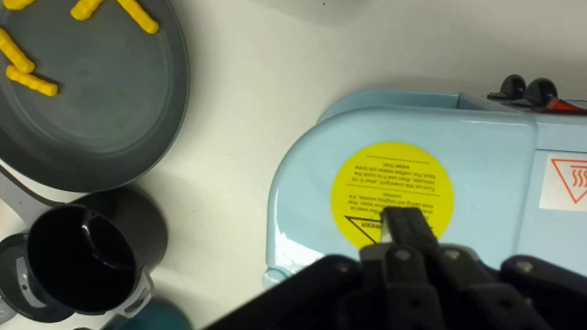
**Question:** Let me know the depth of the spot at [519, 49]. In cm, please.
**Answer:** 39.2 centimetres.

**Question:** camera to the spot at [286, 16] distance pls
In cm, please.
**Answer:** 42.4 centimetres.

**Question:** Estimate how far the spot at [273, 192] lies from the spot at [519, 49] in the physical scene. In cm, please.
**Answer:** 29.1 centimetres.

